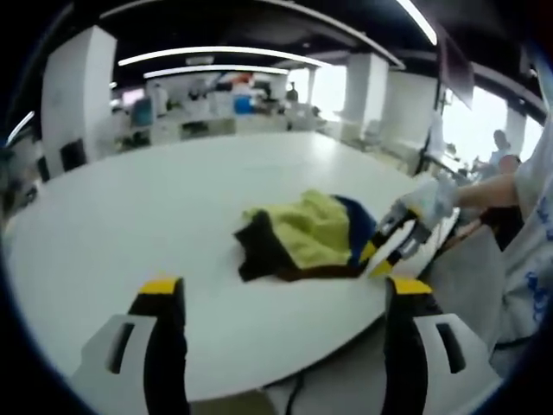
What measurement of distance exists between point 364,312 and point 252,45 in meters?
5.553

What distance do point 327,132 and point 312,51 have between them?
3.311m

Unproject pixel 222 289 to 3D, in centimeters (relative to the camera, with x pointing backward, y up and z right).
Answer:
(-24.9, -13.2, -9.2)

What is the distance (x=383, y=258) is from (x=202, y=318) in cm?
34.4

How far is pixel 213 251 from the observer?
31.4cm

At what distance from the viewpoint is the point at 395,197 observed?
56.5 centimetres

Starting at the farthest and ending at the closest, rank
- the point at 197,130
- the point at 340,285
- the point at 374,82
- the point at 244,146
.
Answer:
1. the point at 197,130
2. the point at 374,82
3. the point at 244,146
4. the point at 340,285

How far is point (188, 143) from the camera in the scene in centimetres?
93.1

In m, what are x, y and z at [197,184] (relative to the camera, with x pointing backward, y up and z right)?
(-0.519, 0.055, -0.261)

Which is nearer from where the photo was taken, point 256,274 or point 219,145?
point 256,274

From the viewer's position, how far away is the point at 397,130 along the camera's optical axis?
13.013 feet

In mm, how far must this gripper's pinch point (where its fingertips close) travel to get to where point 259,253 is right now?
164

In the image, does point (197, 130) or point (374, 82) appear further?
point (197, 130)

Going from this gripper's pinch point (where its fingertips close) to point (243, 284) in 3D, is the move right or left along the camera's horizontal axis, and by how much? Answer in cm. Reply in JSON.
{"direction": "left", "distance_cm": 5.9}

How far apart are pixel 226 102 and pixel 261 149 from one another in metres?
1.837

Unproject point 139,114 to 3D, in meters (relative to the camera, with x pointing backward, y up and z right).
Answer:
(-1.557, 1.084, -1.772)

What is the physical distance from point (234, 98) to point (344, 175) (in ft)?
7.346

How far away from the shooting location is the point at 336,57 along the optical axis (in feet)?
13.350

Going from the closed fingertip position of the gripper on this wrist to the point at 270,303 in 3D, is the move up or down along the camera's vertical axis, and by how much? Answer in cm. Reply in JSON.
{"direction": "down", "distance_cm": 9.5}

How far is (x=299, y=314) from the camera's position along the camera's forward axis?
0.226m

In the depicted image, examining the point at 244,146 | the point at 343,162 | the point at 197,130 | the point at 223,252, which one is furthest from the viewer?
the point at 197,130

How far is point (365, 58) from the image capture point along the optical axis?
3.159 m

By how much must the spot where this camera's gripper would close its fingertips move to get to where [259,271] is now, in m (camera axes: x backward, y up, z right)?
(-0.156, -0.061, -0.035)

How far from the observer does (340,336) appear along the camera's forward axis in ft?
0.636

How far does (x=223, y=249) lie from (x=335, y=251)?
203mm

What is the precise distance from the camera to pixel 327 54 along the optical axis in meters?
3.947

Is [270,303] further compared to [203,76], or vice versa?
[203,76]
